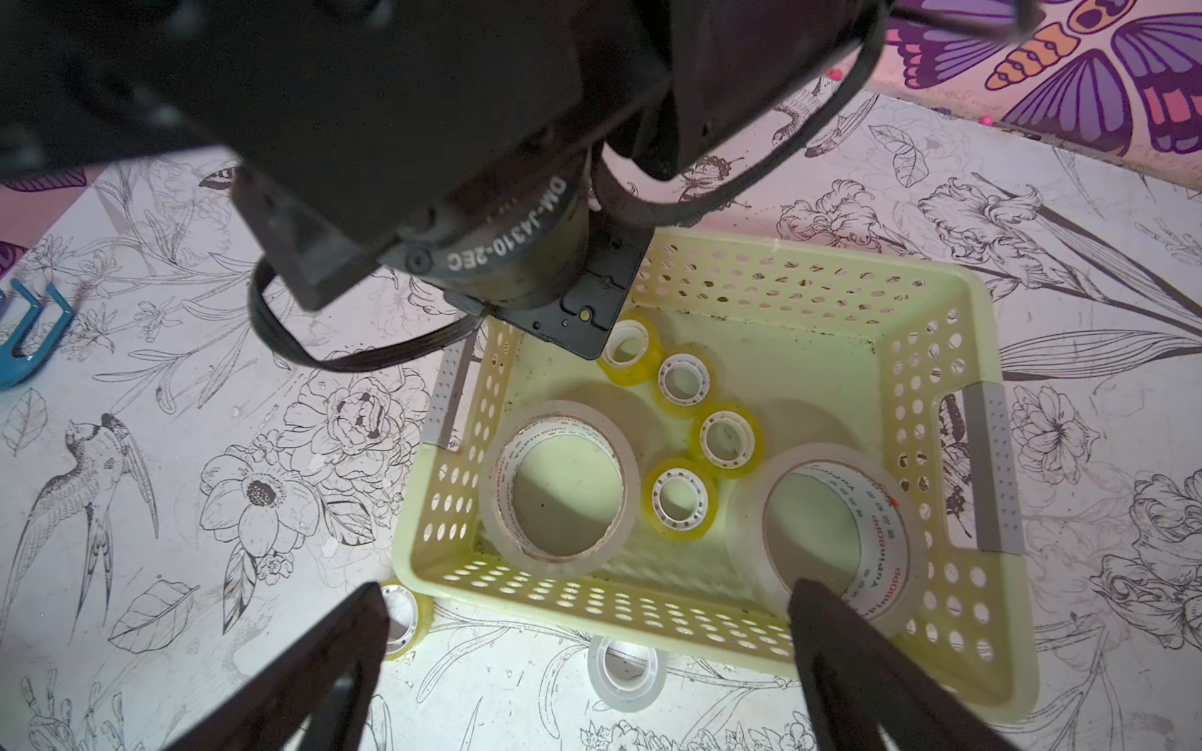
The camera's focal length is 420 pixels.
(1) For the wide tape roll at (548,420), is its width over 6.2 cm?
[A] Yes
[B] No
Solution: A
(2) please estimate depth for the wide tape roll at (548,420)
[A] 27 cm
[B] 14 cm
Solution: A
(3) For the log: distance between the wide tape roll at (548,420) and the yellow roll at (682,470)?
[A] 9 cm
[B] 7 cm
Solution: A
